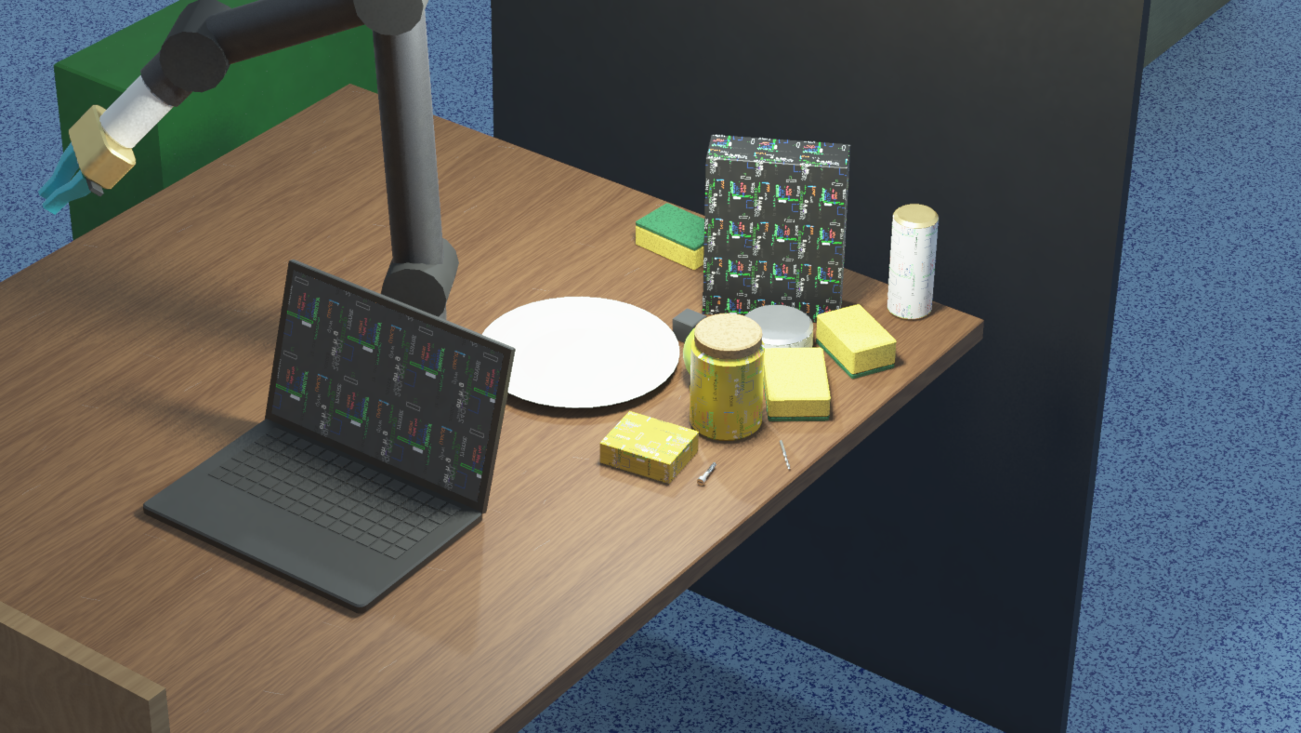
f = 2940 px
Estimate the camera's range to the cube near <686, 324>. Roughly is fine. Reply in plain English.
It's roughly 3.4 m from the lens.
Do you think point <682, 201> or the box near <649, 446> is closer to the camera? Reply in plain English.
The box near <649, 446>.
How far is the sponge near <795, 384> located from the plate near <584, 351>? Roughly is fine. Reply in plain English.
My estimate is 0.3 m.
